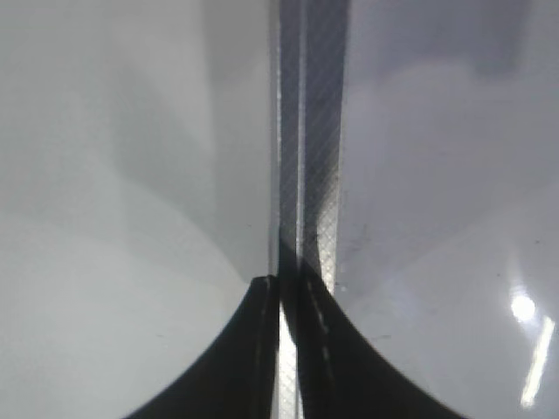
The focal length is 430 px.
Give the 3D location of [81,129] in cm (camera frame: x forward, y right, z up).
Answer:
(10.2, -4.7, 1.5)

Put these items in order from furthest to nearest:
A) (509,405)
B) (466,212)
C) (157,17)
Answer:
(509,405) > (466,212) > (157,17)

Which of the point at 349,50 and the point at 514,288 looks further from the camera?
the point at 514,288

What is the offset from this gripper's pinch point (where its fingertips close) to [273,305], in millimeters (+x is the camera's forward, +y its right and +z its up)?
(-21, -4, 6)

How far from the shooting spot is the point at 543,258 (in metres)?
0.126

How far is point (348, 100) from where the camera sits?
0.339ft

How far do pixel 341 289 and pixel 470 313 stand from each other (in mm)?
42

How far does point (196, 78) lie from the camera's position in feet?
0.330

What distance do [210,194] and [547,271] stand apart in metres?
0.101

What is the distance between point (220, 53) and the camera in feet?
0.325

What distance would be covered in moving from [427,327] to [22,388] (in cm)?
12.3

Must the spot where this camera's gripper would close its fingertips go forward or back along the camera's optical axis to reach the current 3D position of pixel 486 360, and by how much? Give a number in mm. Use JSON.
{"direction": "forward", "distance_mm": 20}

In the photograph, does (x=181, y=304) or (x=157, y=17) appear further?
(x=181, y=304)

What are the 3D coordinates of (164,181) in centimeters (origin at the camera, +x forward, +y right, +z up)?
(10.9, -2.9, 0.4)

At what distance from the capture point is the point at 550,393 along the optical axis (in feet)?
0.488

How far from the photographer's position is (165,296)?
12.2 cm

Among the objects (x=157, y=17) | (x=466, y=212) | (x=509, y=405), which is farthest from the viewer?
(x=509, y=405)

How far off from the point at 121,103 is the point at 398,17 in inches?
2.61

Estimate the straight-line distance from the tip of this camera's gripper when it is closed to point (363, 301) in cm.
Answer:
2.3

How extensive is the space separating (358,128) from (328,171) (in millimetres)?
13

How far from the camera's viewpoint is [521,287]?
5.10 inches

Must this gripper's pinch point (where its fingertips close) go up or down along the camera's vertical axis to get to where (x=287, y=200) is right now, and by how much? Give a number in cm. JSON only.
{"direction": "up", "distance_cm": 3.0}

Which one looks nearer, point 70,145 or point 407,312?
point 70,145

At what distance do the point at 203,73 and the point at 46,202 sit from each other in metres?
0.051

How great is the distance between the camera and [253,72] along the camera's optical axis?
10.1cm

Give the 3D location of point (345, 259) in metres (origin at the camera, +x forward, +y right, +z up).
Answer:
(0.120, 0.018, -0.018)

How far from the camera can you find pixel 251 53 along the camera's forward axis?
100 mm
